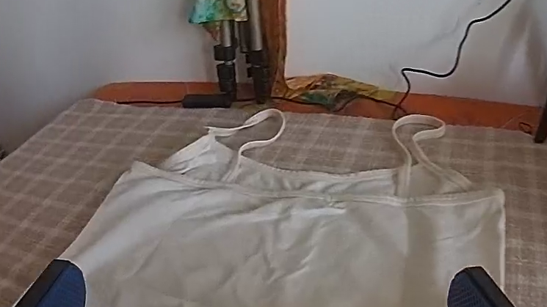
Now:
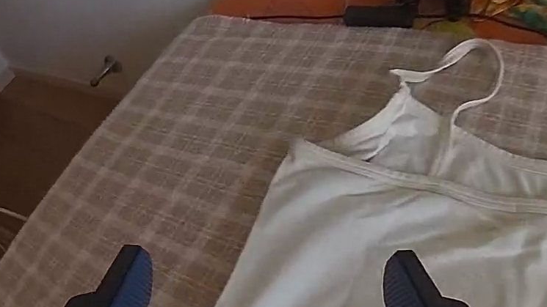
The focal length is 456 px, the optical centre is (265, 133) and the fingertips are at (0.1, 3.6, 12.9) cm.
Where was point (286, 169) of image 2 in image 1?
[124, 178]
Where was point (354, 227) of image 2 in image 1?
[165, 206]
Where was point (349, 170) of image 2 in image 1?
[166, 178]
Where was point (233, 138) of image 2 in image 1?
[93, 169]
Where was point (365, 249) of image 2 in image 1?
[172, 220]
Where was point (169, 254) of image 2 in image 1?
[38, 233]
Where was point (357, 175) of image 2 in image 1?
[171, 180]
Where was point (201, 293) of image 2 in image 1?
[57, 251]
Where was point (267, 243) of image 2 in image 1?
[106, 218]
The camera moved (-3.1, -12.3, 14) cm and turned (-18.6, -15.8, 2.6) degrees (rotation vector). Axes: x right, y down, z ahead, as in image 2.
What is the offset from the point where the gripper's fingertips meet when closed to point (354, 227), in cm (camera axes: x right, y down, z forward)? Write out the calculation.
In image 1: (165, 206)
Lens distortion: small
Without the rotation = (165, 206) rotated by (18.6, 15.8, -2.6) degrees = (293, 57)
Disparity in y = 57 - 227 = -170 px
Pixels from centre = 57 - 133 = -76 px
Depth = (focal length · move down - pixels from centre · move ahead) / disparity = (456 · (-12.3) - (-76) · 14) / (-170) = (-5608.8 - (-1064)) / (-170) = -4544.8 / (-170) = 26.7 cm
Right of the camera ≈ 5.4 cm
Down from the camera ≈ 5.7 cm
Offset = (right, down, depth) - fingertips = (5.4, 5.7, 26.7) - (0.1, 3.6, 12.9) = (5.3, 2.1, 13.8) cm
Between the fingers? no
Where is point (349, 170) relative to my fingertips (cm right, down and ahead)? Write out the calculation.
In image 1: (166, 178)
Lens distortion: small
Without the rotation = (166, 178) rotated by (18.6, 15.8, -2.6) degrees = (292, 29)
Disparity in y = 29 - 170 = -141 px
Pixels from centre = 29 - 133 = -104 px
Depth = (focal length · move down - pixels from centre · move ahead) / disparity = (456 · (-12.3) - (-104) · 14) / (-141) = (-5608.8 - (-1456)) / (-141) = -4152.8 / (-141) = 29.5 cm
Right of the camera = (x - centre x) · depth / focal length = (349 - 265) · 29.5 / 456 = 5.4 cm
Down from the camera = (y - centre y) · depth / focal length = (170 - 133) · 29.5 / 456 = 2.4 cm
Offset = (right, down, depth) - fingertips = (5.4, 2.4, 29.5) - (0.1, 3.6, 12.9) = (5.3, -1.2, 16.6) cm
Between the fingers? no
